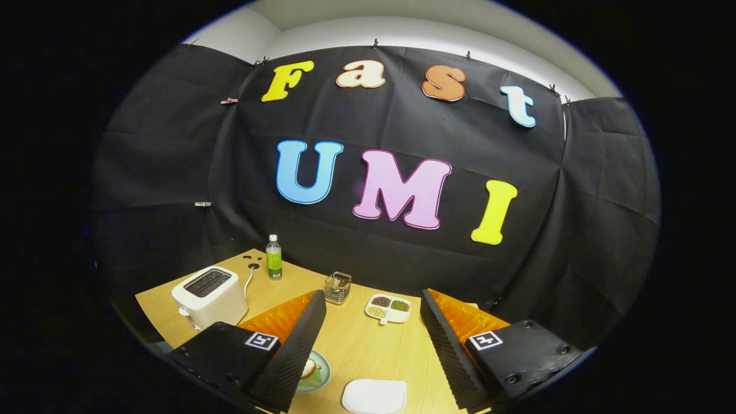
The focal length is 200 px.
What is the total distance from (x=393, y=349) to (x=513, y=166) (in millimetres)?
899

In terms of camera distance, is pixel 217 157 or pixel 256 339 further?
pixel 217 157

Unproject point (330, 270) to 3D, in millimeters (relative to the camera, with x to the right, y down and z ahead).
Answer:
(-177, 335, 859)

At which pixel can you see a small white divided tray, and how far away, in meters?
[388, 308], 0.595 meters

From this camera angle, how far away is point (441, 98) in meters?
0.70

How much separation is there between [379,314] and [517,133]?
3.336ft

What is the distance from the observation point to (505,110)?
0.64 metres

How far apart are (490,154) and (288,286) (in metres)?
1.02

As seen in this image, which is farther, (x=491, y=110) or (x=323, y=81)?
(x=323, y=81)

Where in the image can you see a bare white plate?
(374, 395)

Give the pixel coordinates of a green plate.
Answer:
(320,376)

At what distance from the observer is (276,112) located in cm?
85.0

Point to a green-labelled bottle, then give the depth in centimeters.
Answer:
[274, 257], 69.2 centimeters

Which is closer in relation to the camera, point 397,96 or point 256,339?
point 256,339

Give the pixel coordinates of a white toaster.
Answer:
(207, 296)

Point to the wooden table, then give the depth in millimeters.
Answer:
(355, 352), 393 millimeters

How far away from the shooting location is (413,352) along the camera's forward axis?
39.7 cm

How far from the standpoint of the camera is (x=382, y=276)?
807mm

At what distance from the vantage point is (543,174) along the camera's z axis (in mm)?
627

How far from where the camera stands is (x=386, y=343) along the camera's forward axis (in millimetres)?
440

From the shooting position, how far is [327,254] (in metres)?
0.85

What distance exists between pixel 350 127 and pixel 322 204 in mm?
400

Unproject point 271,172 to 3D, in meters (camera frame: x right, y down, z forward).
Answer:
(-0.472, -0.198, 0.878)
